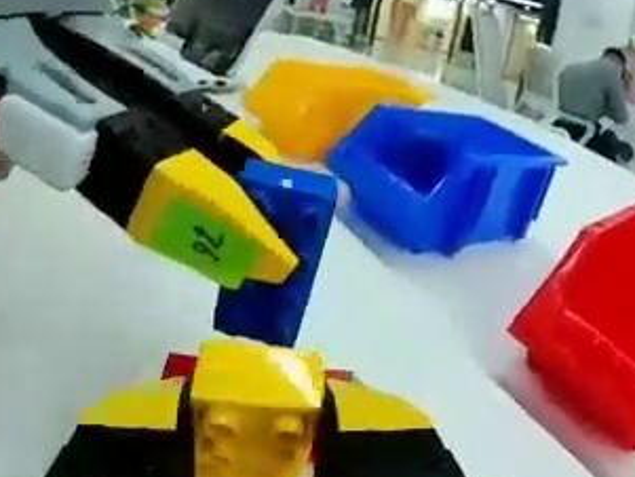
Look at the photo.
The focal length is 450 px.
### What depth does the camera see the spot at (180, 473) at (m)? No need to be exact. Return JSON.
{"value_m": 0.07}

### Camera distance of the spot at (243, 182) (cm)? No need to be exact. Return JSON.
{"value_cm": 13}

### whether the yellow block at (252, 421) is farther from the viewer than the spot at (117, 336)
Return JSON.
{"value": false}

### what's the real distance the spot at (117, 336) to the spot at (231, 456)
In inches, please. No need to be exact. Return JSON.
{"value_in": 4}

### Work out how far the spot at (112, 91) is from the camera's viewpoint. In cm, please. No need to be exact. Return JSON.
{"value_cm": 15}

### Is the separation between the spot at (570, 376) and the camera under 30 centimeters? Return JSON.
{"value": true}

